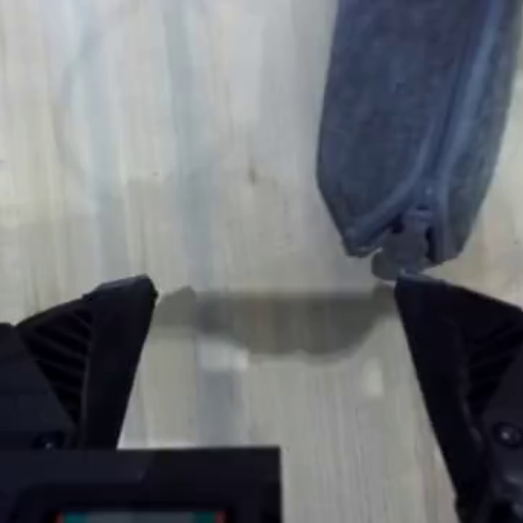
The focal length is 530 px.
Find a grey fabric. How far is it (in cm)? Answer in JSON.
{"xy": [426, 51], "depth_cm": 20.9}
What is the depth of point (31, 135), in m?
0.290
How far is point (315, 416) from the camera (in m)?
0.286
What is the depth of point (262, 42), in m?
0.286
